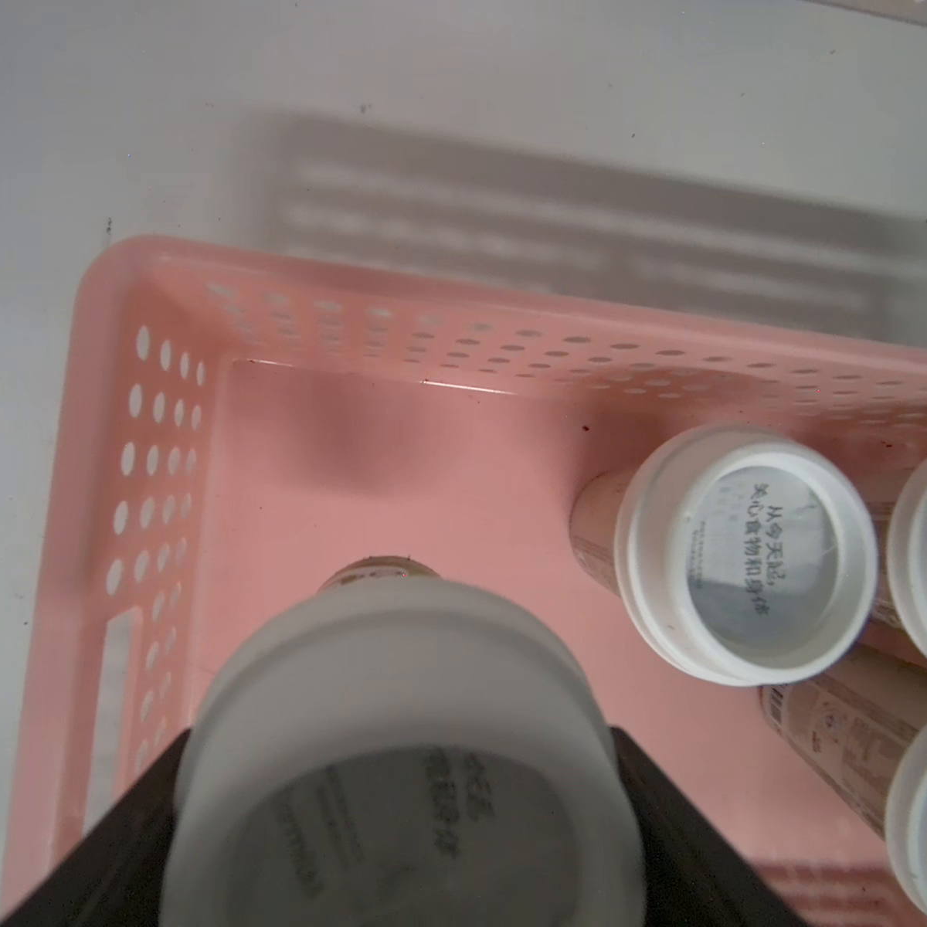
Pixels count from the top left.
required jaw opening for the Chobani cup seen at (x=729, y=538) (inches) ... 2.8
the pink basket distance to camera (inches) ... 8.2
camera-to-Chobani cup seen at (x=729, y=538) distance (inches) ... 5.9
